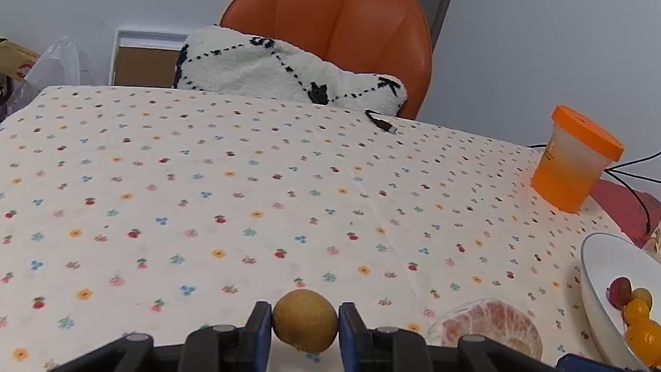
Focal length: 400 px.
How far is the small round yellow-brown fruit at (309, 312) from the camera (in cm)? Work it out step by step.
Physical size ~ 2.2 cm
Edge pixels: (291, 345), (320, 294)
Size in the image = sqrt((320 - 291)**2 + (345 - 294)**2) = 59 px
Distance from the camera = focal length * physical size / size in the image = 400 * 2.2 / 59 = 14.9 cm
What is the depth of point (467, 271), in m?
0.263
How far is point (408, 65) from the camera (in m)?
0.764
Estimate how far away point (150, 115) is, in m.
0.337
